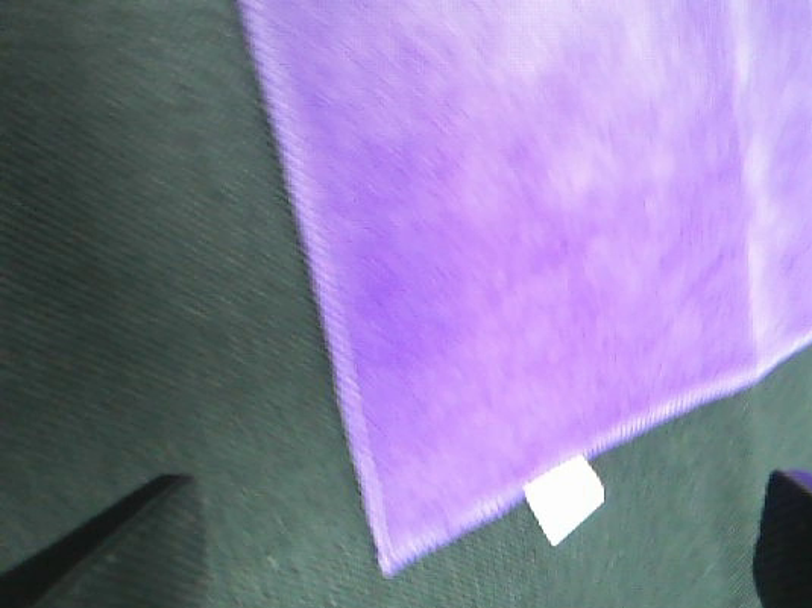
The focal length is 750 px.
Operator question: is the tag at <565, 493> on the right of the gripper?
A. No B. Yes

B

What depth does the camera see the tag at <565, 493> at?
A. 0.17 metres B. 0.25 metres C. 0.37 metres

B

